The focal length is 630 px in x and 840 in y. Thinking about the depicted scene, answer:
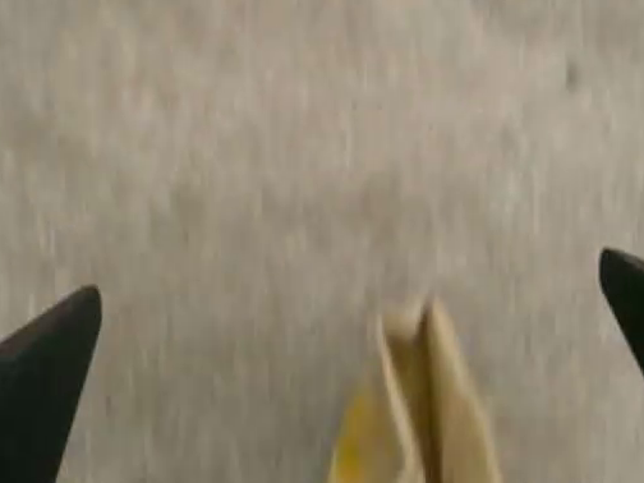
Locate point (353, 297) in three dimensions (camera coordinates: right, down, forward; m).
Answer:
(0.013, 0.018, 0.277)

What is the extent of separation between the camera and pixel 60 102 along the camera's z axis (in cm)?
27.1

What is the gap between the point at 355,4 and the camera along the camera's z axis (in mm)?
343

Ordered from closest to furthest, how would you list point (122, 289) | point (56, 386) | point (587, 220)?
point (56, 386)
point (122, 289)
point (587, 220)

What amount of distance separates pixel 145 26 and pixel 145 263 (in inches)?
3.77

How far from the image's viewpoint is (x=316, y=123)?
306mm

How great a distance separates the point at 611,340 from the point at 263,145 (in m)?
0.179

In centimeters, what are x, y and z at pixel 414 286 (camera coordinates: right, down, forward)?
(4.1, 1.5, 28.7)

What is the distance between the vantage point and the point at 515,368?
287mm

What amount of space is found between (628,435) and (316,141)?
173 millimetres

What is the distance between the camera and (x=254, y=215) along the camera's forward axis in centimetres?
27.8

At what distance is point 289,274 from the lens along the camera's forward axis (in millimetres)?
272

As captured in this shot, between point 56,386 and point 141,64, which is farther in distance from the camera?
point 141,64

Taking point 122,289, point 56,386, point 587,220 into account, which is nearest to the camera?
point 56,386

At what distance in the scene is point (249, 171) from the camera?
0.285 metres

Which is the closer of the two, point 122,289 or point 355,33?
point 122,289

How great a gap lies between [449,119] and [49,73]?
0.195 m

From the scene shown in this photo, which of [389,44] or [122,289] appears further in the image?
[389,44]

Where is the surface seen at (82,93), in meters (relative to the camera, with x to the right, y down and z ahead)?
(-0.106, -0.049, 0.276)

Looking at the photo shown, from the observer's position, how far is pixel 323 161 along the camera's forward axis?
299 millimetres

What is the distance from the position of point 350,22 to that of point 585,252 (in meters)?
0.150

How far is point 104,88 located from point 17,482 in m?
0.209

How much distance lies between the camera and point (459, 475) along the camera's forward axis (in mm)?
249
